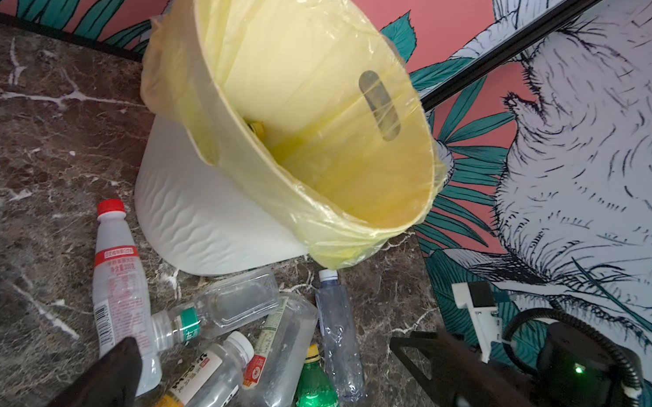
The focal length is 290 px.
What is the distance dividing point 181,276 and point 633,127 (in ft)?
2.67

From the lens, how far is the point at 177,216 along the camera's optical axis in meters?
0.27

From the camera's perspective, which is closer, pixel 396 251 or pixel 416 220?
pixel 416 220

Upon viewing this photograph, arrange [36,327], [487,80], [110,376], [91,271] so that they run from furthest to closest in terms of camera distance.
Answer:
[487,80] → [91,271] → [36,327] → [110,376]

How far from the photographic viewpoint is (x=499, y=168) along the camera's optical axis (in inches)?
29.88

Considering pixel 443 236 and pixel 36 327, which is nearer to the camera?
pixel 36 327

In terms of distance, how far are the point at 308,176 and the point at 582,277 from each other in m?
0.59

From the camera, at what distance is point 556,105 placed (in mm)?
687

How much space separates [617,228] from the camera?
0.63 meters

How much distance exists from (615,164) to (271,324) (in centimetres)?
68.3

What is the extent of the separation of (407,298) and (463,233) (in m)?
0.24

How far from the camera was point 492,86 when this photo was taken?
0.77 metres

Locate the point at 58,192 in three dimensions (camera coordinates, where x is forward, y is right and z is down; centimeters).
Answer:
(31.8, -32.8, -1.1)

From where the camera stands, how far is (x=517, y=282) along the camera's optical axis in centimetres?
73.3

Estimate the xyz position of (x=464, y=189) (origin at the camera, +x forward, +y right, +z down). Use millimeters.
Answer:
(813, 346, -37)

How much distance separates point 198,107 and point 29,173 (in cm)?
30.4

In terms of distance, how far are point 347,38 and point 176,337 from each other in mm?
388

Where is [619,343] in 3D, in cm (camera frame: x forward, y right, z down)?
(62.4, 51.6, 23.1)

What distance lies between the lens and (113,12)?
0.40 m

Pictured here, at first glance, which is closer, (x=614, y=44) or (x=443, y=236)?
(x=614, y=44)

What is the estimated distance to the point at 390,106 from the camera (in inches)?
14.28

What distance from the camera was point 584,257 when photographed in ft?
2.15

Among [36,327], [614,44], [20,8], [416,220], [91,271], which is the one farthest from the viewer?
[614,44]
